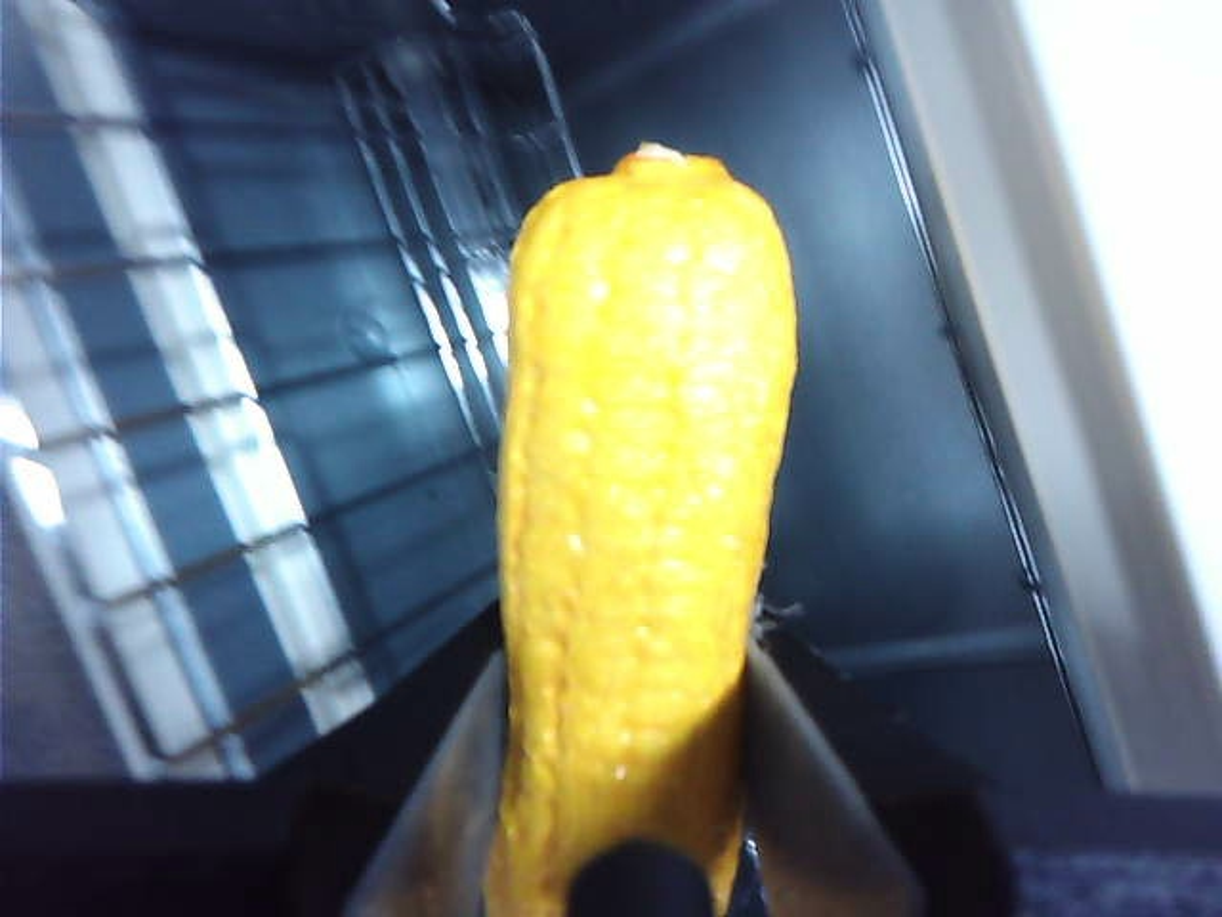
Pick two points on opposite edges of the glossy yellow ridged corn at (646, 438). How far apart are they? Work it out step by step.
True size ≈ 8.2 cm
Endpoints: (625, 839), (662, 148)
Size in pixels = √((662 − 625)² + (839 − 148)²) = 692 px
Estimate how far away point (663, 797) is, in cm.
10.1
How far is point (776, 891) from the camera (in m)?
0.104
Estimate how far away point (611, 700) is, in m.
0.099
